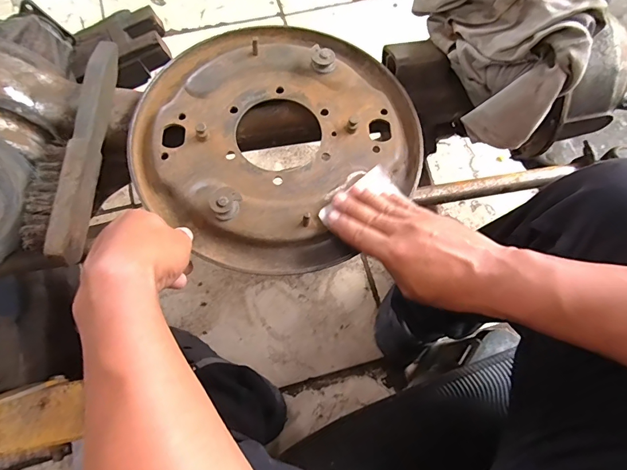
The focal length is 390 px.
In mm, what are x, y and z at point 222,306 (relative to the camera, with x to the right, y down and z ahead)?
(-165, 130, 712)

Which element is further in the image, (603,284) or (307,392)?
(307,392)

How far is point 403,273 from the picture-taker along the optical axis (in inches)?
12.52

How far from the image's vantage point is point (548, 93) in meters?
0.39

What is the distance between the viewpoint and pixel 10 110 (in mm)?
379

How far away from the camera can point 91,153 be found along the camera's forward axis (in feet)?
1.27

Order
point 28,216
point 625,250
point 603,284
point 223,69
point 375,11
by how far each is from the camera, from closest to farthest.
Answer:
point 603,284
point 625,250
point 28,216
point 223,69
point 375,11

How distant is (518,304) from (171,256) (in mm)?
255

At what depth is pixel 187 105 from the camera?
16.77 inches

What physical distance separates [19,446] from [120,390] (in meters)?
0.43

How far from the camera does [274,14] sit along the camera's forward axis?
36.49 inches

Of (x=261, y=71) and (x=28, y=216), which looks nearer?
(x=28, y=216)

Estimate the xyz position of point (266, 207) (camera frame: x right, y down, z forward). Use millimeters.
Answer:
(-45, -27, 381)

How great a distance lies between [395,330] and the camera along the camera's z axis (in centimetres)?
63.4

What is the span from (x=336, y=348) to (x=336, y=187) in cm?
39.1

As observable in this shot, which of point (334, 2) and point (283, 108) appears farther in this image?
point (334, 2)

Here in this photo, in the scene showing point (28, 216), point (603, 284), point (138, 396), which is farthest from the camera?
point (28, 216)

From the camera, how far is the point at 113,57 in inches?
16.74

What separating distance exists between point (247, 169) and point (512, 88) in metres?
0.29

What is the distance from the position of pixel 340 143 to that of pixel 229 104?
129 mm

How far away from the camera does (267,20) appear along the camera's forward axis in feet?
3.05

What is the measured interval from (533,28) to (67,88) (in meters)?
0.49

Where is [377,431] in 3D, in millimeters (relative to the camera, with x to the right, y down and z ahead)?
(76, 233, 464)
